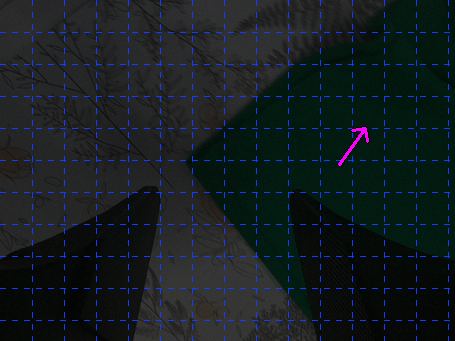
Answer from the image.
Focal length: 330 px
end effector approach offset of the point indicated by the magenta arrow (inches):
1.7
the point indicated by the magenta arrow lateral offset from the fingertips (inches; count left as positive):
-3.0
